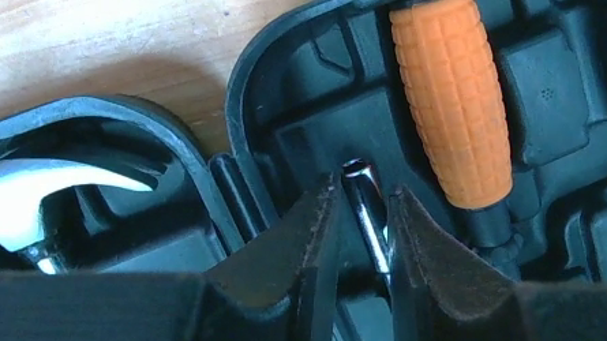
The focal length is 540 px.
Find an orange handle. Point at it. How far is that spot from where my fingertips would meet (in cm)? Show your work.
Where the fingertips would meet: pixel (363, 191), depth ≈ 14.9 cm
Orange handle: pixel (441, 38), depth ≈ 14.1 cm
Forward = object depth - fingertip depth = 14.1 - 14.9 = -0.8 cm
Right of the fingertips ≈ 2.1 cm
Down from the fingertips ≈ -4.1 cm
Distance = √(forward² + right² + down²) = √((-0.8)² + 2.1² + (-4.1)²) = 4.7 cm
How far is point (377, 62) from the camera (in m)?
0.154
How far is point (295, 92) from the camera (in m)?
0.152
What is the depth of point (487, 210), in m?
0.163
